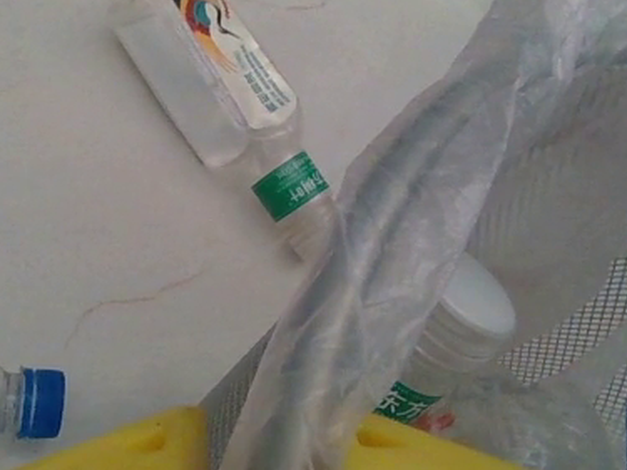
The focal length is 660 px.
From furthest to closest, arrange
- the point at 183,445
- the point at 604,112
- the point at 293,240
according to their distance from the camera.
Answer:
the point at 293,240
the point at 604,112
the point at 183,445

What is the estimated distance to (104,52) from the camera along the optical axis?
41.6 cm

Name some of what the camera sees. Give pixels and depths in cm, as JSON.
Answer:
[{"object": "bin", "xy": [373, 238], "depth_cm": 8.9}]

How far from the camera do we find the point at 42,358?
0.33 metres

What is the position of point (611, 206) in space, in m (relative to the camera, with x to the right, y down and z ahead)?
(0.080, -0.008, 0.186)

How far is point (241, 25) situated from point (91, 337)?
0.21m

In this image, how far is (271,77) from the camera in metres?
0.40

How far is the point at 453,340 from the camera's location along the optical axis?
0.626 feet

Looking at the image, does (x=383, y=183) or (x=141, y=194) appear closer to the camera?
(x=383, y=183)

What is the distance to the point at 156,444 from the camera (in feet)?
0.26

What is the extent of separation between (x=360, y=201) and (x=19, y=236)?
0.30m

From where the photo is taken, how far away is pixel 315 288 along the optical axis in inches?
3.36

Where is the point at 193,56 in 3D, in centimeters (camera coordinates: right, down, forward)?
(-7.1, -10.5, 37.7)

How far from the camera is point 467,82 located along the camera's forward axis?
0.11 meters

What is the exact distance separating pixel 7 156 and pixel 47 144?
2.4 cm

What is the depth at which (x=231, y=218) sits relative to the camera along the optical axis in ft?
1.35

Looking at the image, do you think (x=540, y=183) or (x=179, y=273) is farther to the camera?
(x=179, y=273)

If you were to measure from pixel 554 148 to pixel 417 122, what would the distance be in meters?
0.07
